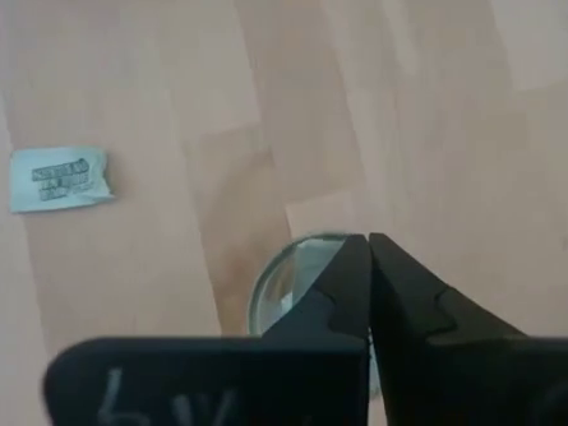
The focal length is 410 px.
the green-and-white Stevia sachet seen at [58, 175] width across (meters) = 0.03
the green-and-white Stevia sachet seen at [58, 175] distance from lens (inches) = 9
